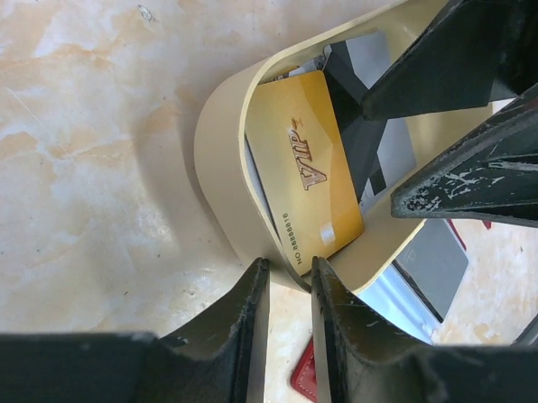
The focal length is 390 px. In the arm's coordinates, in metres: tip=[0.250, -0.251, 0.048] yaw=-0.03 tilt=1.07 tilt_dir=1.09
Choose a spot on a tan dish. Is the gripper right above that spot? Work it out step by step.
Tan dish: pixel (402, 20)
Where the gripper would land: (289, 267)
Offset right in the picture ≈ 0.087 m
Offset up in the picture ≈ 0.131 m
Picture right, in the arm's axes = (cos(yaw), sin(yaw)) = (cos(-0.03), sin(-0.03)) = (1.000, -0.030)
Picture up, in the arm's axes = (-sin(yaw), cos(yaw)) = (0.030, 1.000)
Move = offset right × picture right + offset up × picture up = 0.087 × (1.000, -0.030) + 0.131 × (0.030, 1.000) = (0.091, 0.128) m
Goal = tip + move = (0.250, -0.251) + (0.091, 0.128) = (0.341, -0.123) m
Length of the move = √(0.091² + 0.128²) = 0.157 m
Lined up (within 0.02 m)? 0.157 ≥ 0.02, so no
